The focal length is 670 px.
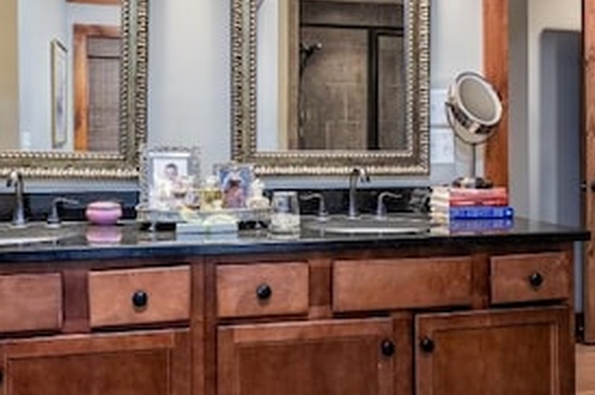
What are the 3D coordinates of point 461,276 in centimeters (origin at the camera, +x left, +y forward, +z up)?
(-46, 190, -22)

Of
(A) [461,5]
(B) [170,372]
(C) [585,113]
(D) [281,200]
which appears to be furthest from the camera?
(C) [585,113]

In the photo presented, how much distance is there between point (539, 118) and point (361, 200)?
1995 millimetres

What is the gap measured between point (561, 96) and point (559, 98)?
19 mm

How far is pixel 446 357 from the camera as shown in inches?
74.9

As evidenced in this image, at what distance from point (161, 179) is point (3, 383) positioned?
30.6 inches

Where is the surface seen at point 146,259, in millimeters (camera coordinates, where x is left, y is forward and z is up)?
(374, 1679, -149)

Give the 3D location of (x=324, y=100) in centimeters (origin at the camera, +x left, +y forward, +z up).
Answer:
(-10, 239, 35)

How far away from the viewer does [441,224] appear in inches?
84.2

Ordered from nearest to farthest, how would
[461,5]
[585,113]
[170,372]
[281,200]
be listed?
[170,372], [281,200], [461,5], [585,113]

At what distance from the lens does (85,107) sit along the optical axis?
2.20m

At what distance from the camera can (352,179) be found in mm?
2328

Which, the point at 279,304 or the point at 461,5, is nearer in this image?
the point at 279,304

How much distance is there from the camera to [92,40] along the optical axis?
7.21 ft

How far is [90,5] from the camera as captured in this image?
219cm

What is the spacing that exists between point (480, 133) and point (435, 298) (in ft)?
2.73

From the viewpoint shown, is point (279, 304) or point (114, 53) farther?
point (114, 53)

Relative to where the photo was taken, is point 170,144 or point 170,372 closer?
point 170,372

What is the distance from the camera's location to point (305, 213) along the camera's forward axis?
2364mm

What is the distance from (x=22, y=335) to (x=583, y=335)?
333 cm

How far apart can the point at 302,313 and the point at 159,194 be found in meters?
0.62

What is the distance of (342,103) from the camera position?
7.88 ft

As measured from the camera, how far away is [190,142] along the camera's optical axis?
2.29 m
